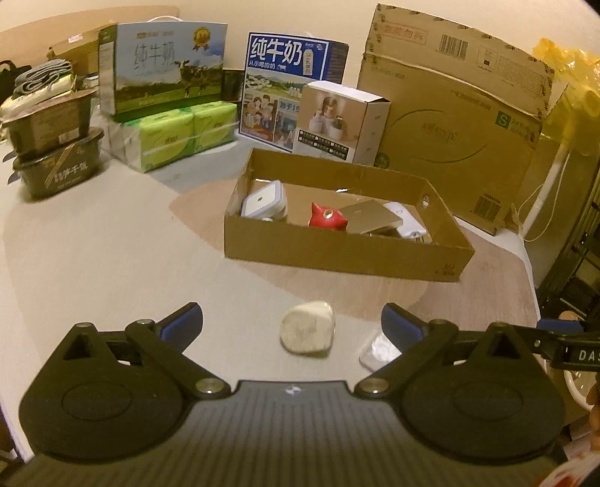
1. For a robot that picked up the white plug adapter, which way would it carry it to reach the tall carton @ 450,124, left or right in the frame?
right
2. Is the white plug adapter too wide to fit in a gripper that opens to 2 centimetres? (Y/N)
Y
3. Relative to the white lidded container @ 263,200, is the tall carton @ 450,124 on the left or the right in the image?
right
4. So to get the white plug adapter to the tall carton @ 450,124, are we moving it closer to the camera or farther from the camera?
farther
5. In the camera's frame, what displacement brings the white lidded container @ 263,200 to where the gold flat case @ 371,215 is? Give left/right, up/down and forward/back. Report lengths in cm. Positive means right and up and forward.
15.8, -1.7, 3.1
